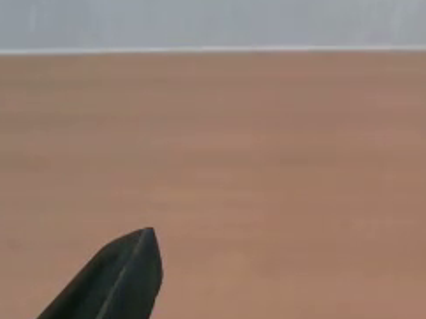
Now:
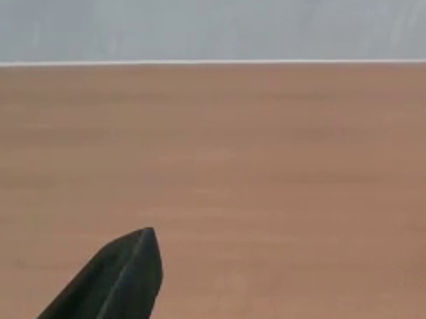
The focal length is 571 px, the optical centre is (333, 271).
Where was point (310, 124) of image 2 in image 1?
[309, 109]
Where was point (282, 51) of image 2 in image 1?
[281, 39]
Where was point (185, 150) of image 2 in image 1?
[183, 135]
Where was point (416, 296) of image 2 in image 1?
[417, 277]
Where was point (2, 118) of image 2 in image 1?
out of view
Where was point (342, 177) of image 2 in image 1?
[342, 160]
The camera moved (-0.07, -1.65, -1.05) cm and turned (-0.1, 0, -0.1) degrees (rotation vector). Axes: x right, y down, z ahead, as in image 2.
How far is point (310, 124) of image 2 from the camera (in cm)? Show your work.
Same point in image 1: (309, 109)
Lens distortion: small
With the camera's turn undone = (309, 109) rotated by (0.1, 0, 0.1) degrees = (309, 108)
Shift in y = 108 - 124 = -16 px
Pixels from centre = 108 - 271 = -163 px
Depth = (focal length × move down - pixels from centre × move ahead) / shift = (571 × (-1.65) - (-163) × (-1.05)) / (-16) = (-942.15 - 171.15) / (-16) = -1113.3 / (-16) = 69.6 cm
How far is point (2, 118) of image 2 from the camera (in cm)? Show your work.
Same point in image 1: out of view, so can't triangulate
Depth by eye ≈ 71.3 cm
